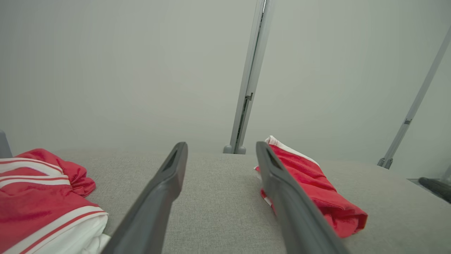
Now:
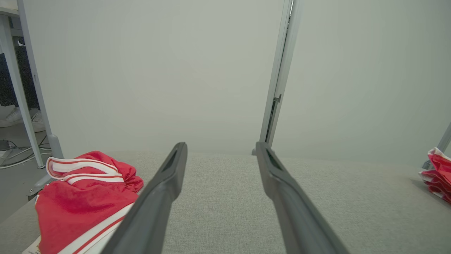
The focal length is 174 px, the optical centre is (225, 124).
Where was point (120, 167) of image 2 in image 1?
[66, 167]
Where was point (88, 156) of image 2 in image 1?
[27, 155]
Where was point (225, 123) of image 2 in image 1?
[196, 120]
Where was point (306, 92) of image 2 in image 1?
[276, 91]
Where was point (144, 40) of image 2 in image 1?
[107, 26]
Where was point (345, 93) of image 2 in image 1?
[312, 94]
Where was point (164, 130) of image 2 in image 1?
[129, 126]
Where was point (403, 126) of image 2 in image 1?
[362, 126]
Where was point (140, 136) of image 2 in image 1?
[101, 132]
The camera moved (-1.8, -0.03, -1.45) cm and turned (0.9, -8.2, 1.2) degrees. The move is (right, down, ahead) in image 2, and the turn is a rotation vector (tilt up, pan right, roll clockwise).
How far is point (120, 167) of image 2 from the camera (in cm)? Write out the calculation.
In image 1: (66, 167)
Lens distortion: too large to triangulate
Estimated depth ≈ 29.6 cm
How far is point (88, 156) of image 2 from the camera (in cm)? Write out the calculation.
In image 1: (27, 155)
Lens distortion: too large to triangulate
Estimated depth ≈ 29.3 cm
